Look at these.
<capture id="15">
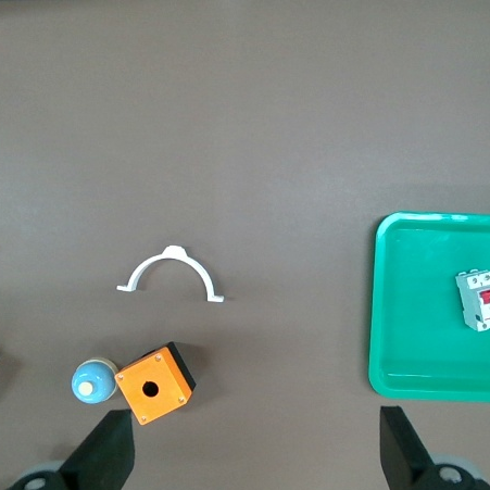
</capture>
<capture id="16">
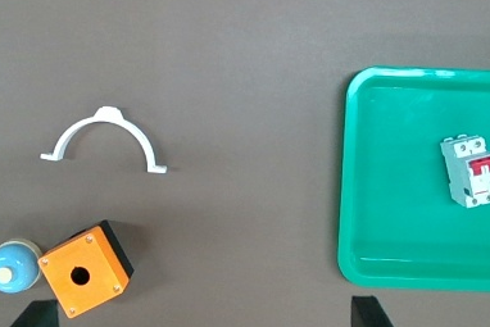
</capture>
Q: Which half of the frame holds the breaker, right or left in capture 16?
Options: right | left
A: right
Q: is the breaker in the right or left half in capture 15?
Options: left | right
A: right
